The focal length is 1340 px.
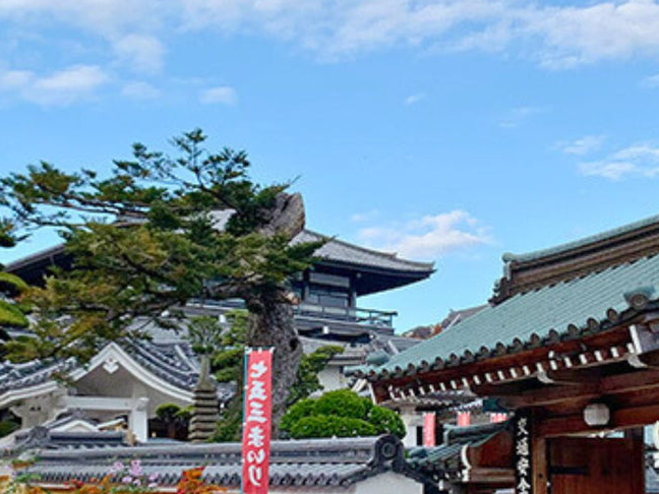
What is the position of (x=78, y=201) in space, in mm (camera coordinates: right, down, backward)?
(-5373, -973, -28697)

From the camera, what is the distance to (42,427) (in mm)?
31070

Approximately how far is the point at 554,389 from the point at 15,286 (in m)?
27.8

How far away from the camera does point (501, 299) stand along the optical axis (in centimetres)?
1835

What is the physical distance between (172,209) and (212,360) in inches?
585

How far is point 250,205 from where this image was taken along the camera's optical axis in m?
29.2

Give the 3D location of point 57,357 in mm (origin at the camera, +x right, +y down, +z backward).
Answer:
(-6106, 2472, -30211)

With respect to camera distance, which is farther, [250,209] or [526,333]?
[250,209]

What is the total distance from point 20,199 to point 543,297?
14786 mm

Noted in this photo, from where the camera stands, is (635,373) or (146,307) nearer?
(635,373)

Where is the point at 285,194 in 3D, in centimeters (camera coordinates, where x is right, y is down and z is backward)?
(-99, -117, -2986)

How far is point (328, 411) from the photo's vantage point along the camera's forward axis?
86.6ft

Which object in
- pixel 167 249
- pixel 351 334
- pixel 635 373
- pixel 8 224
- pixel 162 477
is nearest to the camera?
pixel 635 373

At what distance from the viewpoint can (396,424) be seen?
1179 inches

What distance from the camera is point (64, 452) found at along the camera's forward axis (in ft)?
85.1

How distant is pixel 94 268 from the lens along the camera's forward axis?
2764 centimetres

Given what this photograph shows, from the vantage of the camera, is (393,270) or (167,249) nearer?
(167,249)

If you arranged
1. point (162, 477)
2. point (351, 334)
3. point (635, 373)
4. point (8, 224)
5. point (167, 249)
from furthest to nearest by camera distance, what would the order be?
point (351, 334) > point (8, 224) > point (167, 249) > point (162, 477) > point (635, 373)

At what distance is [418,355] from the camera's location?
16538 millimetres

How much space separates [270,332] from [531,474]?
14.7 meters

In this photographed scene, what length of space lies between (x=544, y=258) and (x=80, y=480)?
10463 millimetres

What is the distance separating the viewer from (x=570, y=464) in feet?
50.9

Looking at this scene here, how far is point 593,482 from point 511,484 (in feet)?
3.14
